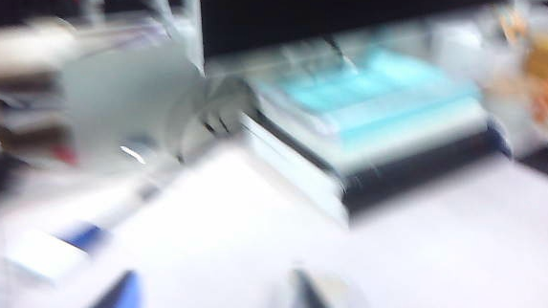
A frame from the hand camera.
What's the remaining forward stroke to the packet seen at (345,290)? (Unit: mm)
approx. 196 mm

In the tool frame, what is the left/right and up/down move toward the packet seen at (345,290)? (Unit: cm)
right: 8.6 cm, then down: 24.6 cm

